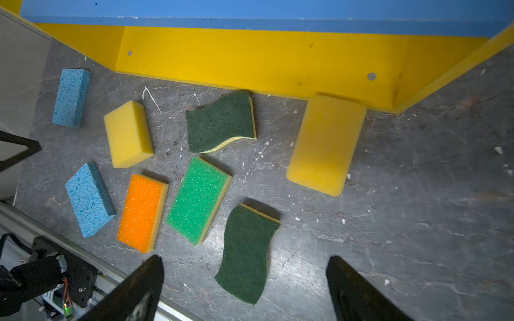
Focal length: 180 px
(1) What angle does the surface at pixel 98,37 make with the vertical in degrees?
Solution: 3
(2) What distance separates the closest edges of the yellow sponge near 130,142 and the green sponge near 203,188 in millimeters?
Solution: 84
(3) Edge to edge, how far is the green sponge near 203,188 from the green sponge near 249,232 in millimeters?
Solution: 25
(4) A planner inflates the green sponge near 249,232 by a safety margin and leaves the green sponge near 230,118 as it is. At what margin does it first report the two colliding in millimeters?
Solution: 84
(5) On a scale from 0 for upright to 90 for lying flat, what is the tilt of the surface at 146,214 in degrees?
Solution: 86
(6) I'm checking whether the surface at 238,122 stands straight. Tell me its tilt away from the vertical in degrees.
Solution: 87
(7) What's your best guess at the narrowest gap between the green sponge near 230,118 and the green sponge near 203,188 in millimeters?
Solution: 10
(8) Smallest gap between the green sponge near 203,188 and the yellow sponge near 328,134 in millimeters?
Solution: 87
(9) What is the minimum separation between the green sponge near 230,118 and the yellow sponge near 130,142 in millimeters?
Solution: 81
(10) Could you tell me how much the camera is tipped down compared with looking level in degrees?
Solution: 76
